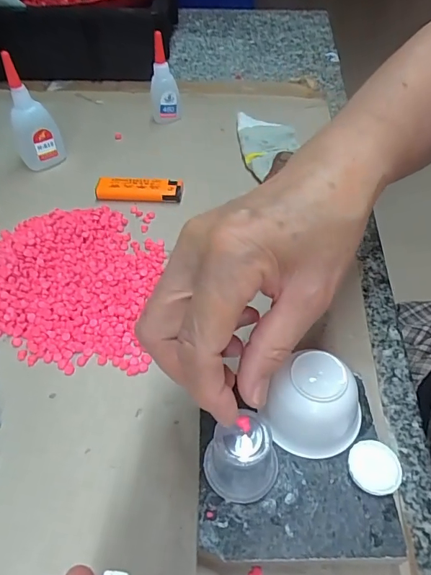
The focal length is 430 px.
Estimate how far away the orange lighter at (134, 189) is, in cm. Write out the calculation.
Edges: (95, 189), (182, 191)
Physical size ≈ 8.3 cm
Size in the image = √((182 − 95)² + (191 − 189)²) = 87 px
Distance = focal length × physical size / size in the image = 430 × 8.3 / 87 = 41.0 cm
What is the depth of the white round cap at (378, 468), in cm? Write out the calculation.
Edges: (375, 440), (375, 496)
Physical size ≈ 2.9 cm
Size in the image = 496 − 440 = 56 px
Distance = focal length × physical size / size in the image = 430 × 2.9 / 56 = 22.3 cm
